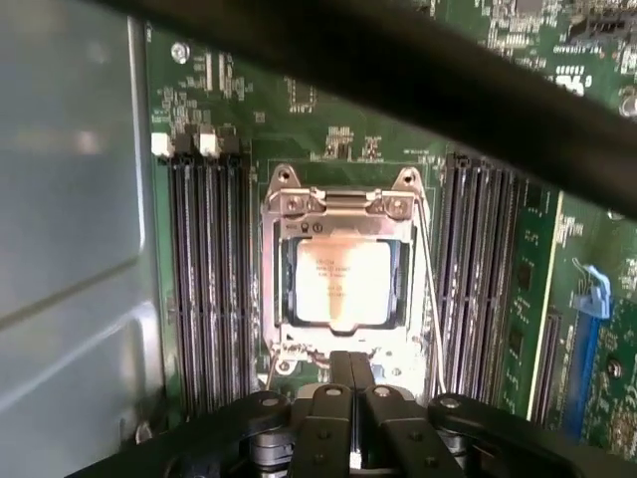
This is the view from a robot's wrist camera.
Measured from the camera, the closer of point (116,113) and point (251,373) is point (116,113).
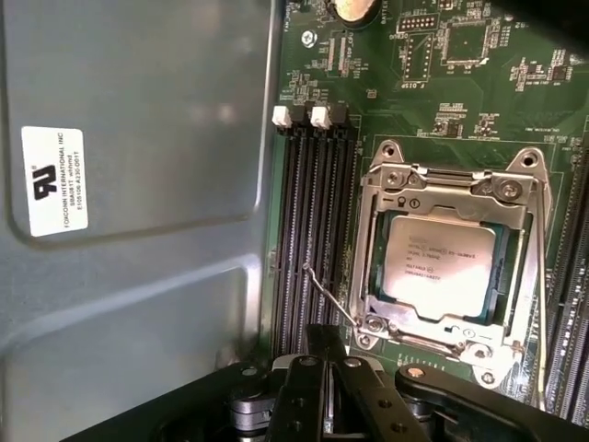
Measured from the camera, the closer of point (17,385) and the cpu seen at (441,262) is point (17,385).
